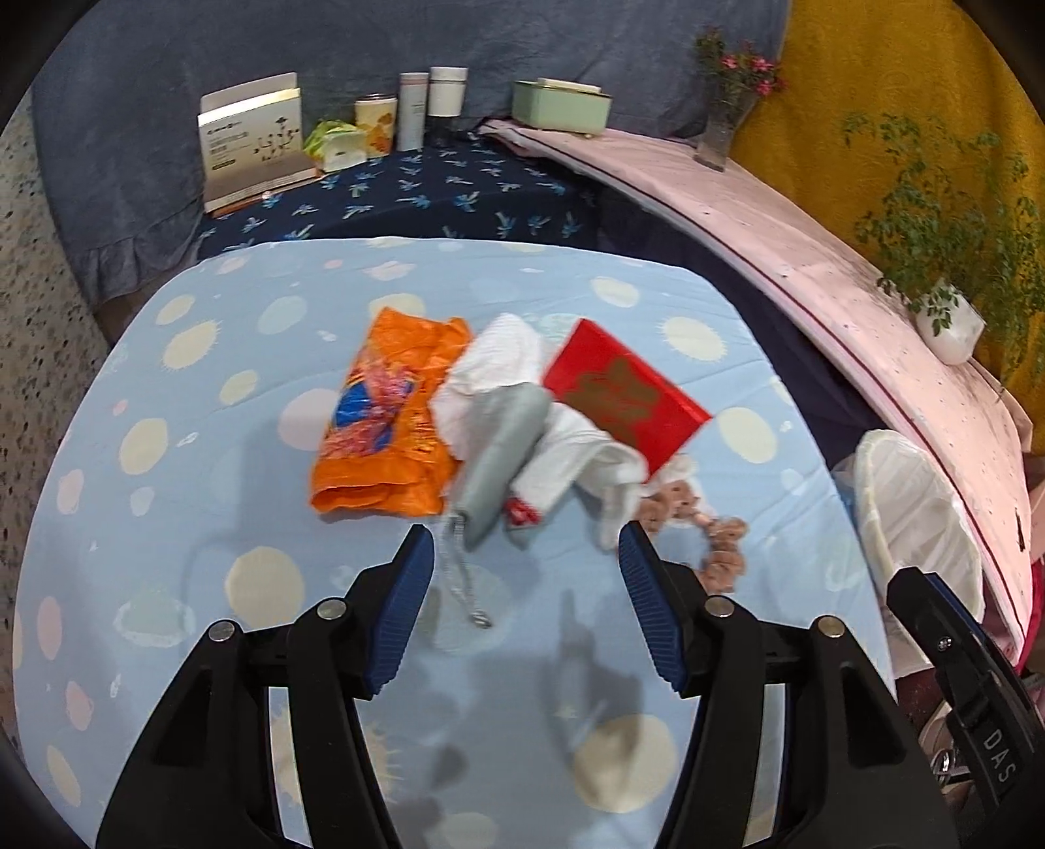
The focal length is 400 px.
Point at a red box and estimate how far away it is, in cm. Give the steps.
Position in the image: (624, 399)
Edges: (563, 344), (680, 448)
Size in the image = √((680 - 563)² + (448 - 344)²) = 157 px
Physical size ≈ 8.8 cm
Distance = focal length × physical size / size in the image = 400 × 8.8 / 157 = 22.4 cm
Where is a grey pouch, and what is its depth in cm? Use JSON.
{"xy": [507, 451], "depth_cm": 17.7}
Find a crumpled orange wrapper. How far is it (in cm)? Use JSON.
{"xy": [386, 425], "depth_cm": 21.8}
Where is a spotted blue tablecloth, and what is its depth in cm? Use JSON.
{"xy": [196, 497], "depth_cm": 18.0}
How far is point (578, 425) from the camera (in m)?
0.209
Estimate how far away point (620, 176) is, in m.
0.547
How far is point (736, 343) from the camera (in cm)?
34.2
